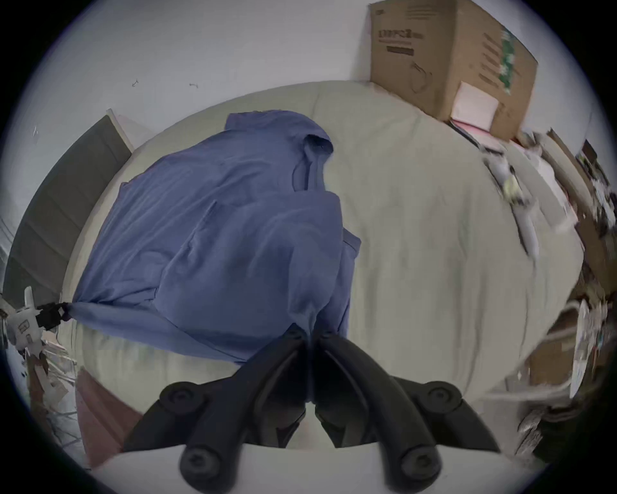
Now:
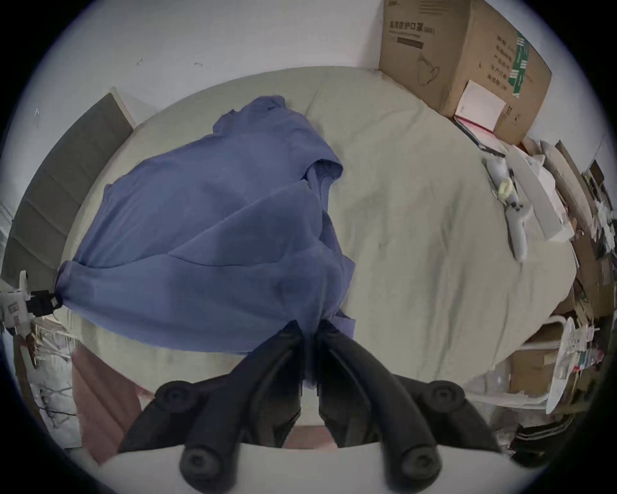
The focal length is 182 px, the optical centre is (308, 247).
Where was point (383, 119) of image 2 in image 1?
[384, 129]
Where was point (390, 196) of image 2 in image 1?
[404, 206]
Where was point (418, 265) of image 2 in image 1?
[441, 274]
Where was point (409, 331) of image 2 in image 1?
[439, 343]
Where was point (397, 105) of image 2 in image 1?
[394, 114]
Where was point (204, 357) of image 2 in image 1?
hidden
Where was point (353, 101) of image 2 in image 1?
[352, 113]
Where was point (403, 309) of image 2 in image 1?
[431, 321]
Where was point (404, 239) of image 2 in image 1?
[423, 248]
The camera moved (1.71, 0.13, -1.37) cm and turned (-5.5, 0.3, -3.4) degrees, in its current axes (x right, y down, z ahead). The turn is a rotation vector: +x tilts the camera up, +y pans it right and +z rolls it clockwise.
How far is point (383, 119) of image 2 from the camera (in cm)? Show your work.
Same point in image 1: (384, 129)
Lens distortion: too large to triangulate
Depth by eye ≈ 30.7 cm
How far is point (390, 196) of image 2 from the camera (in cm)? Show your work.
Same point in image 1: (404, 206)
Lens distortion: too large to triangulate
Depth by eye ≈ 21.6 cm
